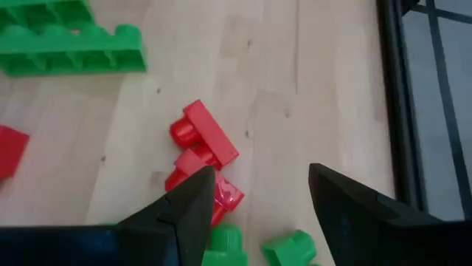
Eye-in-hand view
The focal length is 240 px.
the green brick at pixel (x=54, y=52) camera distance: 20.9 cm
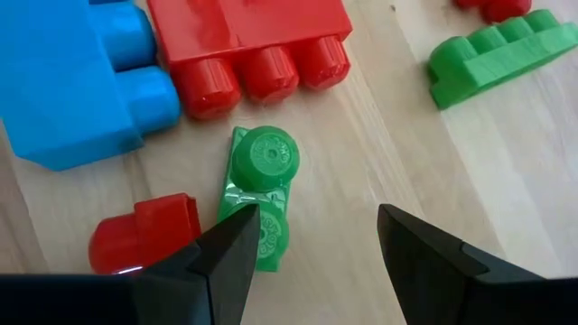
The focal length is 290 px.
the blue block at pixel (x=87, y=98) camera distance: 10.8 cm
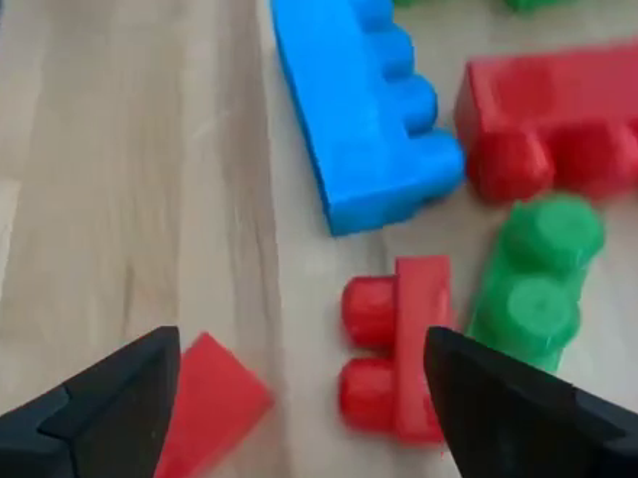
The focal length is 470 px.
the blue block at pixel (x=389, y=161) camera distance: 18.4 cm
